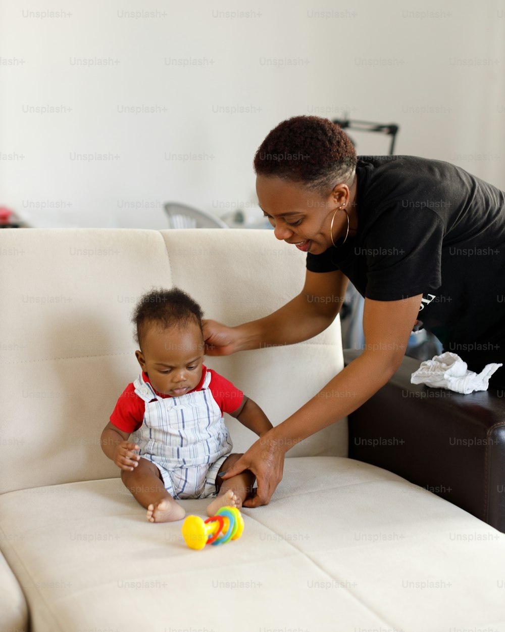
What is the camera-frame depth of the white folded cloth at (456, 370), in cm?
150.6
